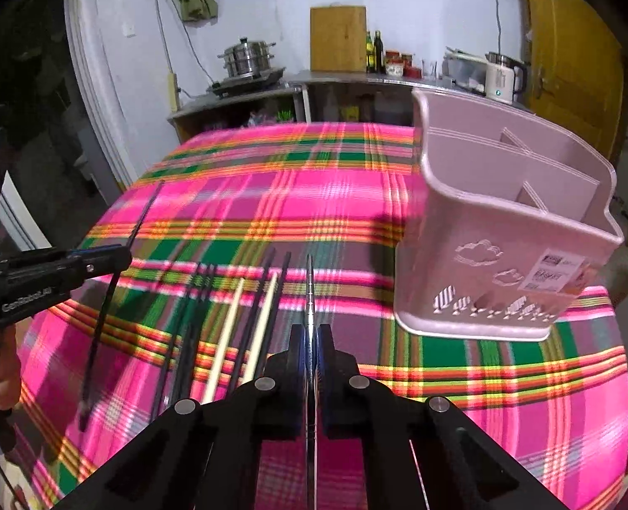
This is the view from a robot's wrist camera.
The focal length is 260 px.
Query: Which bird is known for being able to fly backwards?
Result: The hummingbird
Query: From the camera, how far is the steamer pot near (248,57)? No need to be exact.
Result: 0.97 m
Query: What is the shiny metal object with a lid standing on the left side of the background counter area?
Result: It is a metal cooking pot.
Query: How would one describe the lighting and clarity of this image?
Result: The scene is adequately lit and the image is reasonably clear.
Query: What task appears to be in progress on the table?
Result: Sorting or picking up chopsticks
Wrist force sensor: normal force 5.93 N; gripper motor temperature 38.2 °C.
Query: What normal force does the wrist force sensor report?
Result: 5.93 N
Query: Say which is nearer to the lens: the surface at (322,281) or the spot near (351,78).
Result: the surface at (322,281)
